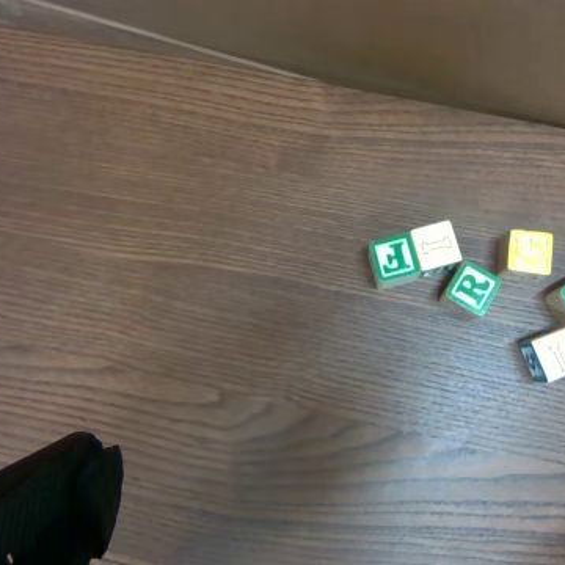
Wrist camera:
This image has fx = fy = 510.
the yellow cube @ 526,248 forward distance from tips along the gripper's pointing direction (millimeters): 260
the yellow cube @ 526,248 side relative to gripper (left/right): right
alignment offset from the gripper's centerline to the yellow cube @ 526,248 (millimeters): 120 right / 63 down
